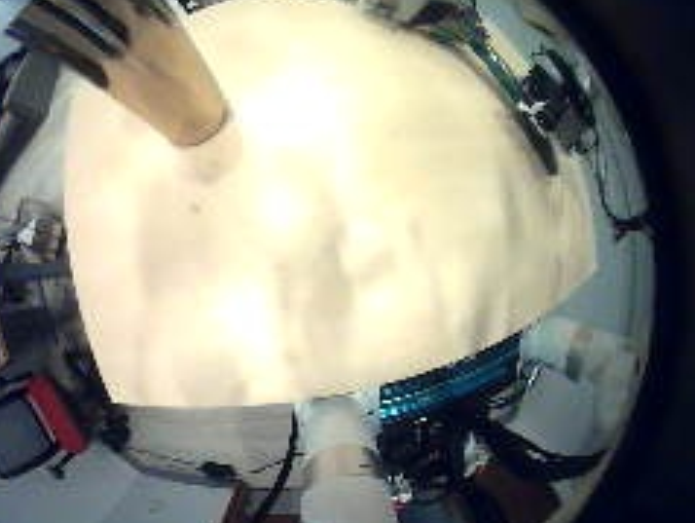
Question: Need depth of the spot at pixel (281, 322) from the camera. Report lengths in centimeters.
Answer: By my estimate, the spot at pixel (281, 322) is 26.2 centimetres from the camera.

Question: Say which is more distant from the camera: the spot at pixel (229, 252) or the spot at pixel (392, 130).
Answer: Between the spot at pixel (229, 252) and the spot at pixel (392, 130), the object deeper in the scene is the spot at pixel (392, 130).

Question: Is the spot at pixel (346, 299) less than 60 centimetres out from the lens?
Answer: Yes.

Question: How far from the camera would you say the spot at pixel (296, 103) is? Report lengths in centimeters.
Answer: The spot at pixel (296, 103) appears at a camera distance of 26.4 centimetres.

